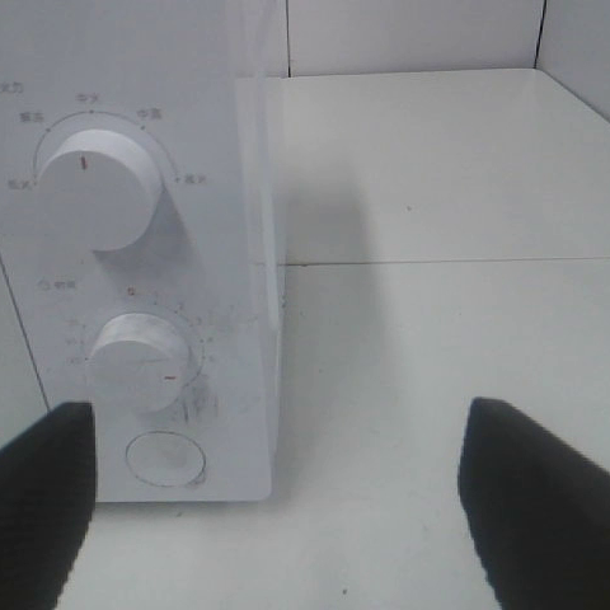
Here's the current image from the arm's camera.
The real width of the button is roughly 1.4 in.
